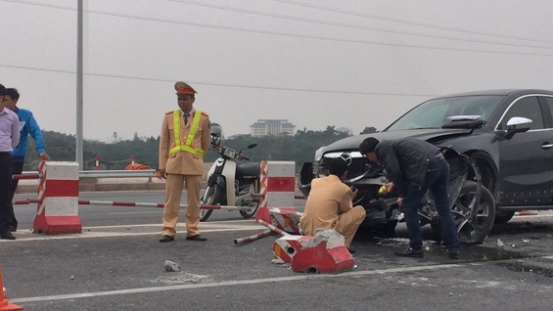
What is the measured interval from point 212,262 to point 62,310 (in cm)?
249

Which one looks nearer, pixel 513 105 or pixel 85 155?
pixel 513 105

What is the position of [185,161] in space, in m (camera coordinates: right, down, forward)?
(-1.09, 0.08, 9.72)

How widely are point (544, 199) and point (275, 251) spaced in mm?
4082

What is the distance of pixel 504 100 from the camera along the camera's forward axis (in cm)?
1025

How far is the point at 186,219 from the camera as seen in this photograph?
32.2 feet

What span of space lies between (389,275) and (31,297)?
3165 millimetres

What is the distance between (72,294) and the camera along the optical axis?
21.0 ft

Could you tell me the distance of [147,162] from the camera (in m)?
23.3

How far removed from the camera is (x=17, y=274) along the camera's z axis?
7.23 metres

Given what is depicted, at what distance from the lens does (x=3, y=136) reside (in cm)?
934

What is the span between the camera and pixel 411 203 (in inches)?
337

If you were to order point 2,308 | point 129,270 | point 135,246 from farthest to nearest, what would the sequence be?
point 135,246, point 129,270, point 2,308

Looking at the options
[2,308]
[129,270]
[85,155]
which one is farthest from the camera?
[85,155]

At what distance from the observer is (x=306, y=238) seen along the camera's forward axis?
7817 millimetres

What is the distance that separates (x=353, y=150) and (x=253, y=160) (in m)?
4.09

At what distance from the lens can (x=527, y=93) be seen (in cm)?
1062

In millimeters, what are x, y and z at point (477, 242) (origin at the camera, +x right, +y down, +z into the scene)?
(2310, 997, 9362)

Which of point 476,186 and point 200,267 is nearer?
point 200,267

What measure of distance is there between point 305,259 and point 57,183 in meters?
3.96

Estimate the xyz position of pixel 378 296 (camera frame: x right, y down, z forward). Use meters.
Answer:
(0.82, 1.13, 6.52)

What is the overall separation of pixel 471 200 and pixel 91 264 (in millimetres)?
4344
